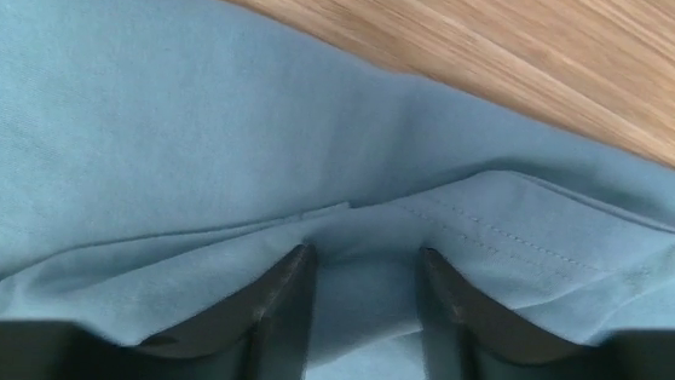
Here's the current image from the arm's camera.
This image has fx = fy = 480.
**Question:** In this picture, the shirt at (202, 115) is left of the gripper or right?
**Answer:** Left

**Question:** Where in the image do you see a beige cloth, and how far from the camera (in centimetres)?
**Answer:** No beige cloth in view

